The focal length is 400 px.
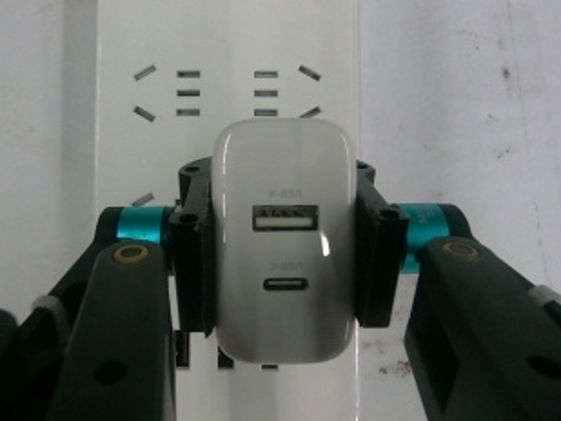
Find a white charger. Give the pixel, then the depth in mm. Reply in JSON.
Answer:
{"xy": [284, 240], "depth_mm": 89}

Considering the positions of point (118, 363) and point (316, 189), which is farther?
point (316, 189)

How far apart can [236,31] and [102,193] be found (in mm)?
69

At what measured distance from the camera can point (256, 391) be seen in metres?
0.125

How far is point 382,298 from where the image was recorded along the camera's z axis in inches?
3.54

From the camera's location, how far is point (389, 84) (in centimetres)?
16.4

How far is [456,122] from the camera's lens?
16.6 centimetres

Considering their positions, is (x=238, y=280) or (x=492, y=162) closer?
(x=238, y=280)

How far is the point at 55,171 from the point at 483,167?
0.172 m

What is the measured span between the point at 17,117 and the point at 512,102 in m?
0.200

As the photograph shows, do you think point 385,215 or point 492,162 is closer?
point 385,215

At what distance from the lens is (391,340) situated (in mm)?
160

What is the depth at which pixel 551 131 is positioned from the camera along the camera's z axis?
0.556ft

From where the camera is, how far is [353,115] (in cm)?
13.1

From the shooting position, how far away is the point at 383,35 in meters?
0.164

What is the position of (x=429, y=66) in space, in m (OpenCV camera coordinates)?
(0.060, -0.058, 0.166)

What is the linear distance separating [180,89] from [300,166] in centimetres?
5.9

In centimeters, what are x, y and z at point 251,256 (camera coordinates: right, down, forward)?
(-0.7, 1.0, 8.9)
